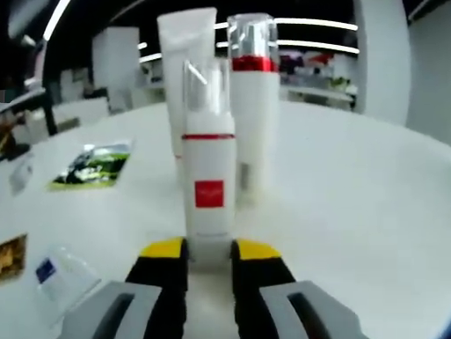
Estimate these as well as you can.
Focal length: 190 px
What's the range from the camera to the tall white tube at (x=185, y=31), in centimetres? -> About 15 cm from the camera.
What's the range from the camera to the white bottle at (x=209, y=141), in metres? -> Roughly 0.08 m from the viewpoint.
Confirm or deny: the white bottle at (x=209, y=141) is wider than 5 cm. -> no
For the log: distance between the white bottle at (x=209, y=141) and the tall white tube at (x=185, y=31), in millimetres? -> Around 133 mm, point to point.
